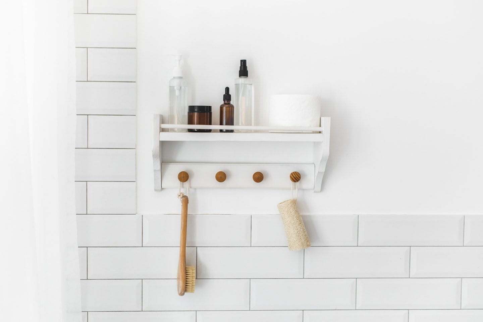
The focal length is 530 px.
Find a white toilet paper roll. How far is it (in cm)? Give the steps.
Location: (294, 111)
Opposite edges: (269, 111), (320, 111)
Size in pixels = 320 - 269 = 51 px
Physical size: about 11.0 cm
Distance from the camera = focal length * physical size / size in pixels = 530 * 11.0 / 51 = 114.3 cm
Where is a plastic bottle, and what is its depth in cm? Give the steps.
Location: (177, 97)
Opposite edges: (177, 55), (177, 131)
Size in pixels = 131 - 55 = 76 px
Physical size: about 17.1 cm
Distance from the camera = focal length * physical size / size in pixels = 530 * 17.1 / 76 = 119.2 cm
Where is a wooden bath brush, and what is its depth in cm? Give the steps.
Location: (182, 267)
Opposite edges: (182, 171), (184, 294)
Size in pixels = sqrt((184 - 182)^2 + (294 - 171)^2) = 123 px
Physical size: about 27.7 cm
Distance from the camera = focal length * physical size / size in pixels = 530 * 27.7 / 123 = 119.4 cm
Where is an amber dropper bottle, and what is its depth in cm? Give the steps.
Location: (226, 111)
Opposite edges: (226, 132), (227, 87)
Size in pixels = sqrt((227 - 226)^2 + (132 - 87)^2) = 45 px
Physical size: about 9.9 cm
Distance from the camera = focal length * physical size / size in pixels = 530 * 9.9 / 45 = 116.6 cm
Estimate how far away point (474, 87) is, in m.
1.26
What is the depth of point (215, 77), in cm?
123.0
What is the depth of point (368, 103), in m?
1.25
